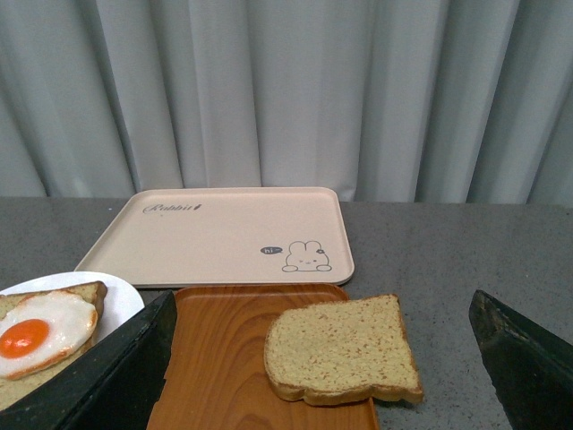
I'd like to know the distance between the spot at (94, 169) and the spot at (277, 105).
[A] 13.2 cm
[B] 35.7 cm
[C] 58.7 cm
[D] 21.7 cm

[B] 35.7 cm

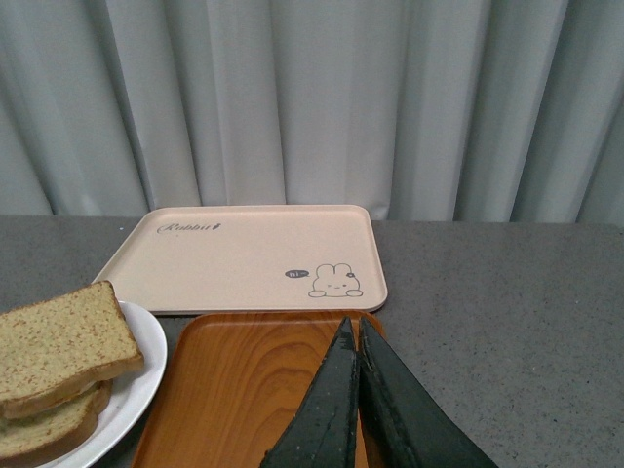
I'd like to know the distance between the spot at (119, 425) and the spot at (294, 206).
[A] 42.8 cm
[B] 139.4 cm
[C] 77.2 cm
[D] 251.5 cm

[A] 42.8 cm

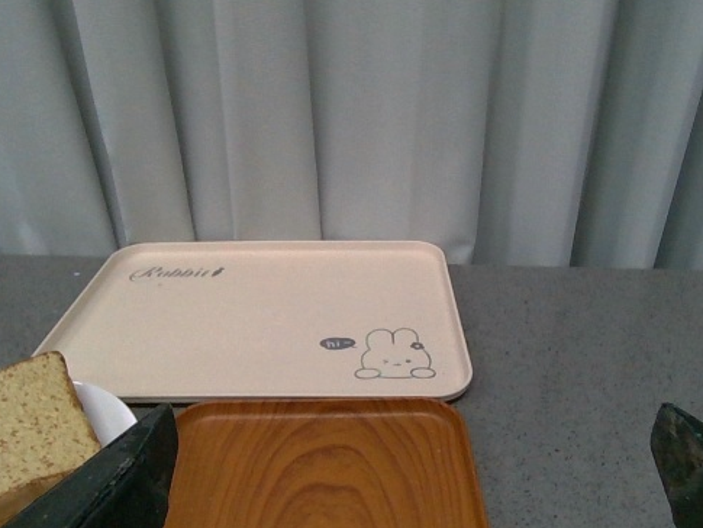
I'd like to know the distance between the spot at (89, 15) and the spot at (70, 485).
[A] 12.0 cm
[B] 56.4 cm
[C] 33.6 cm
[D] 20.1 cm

[B] 56.4 cm

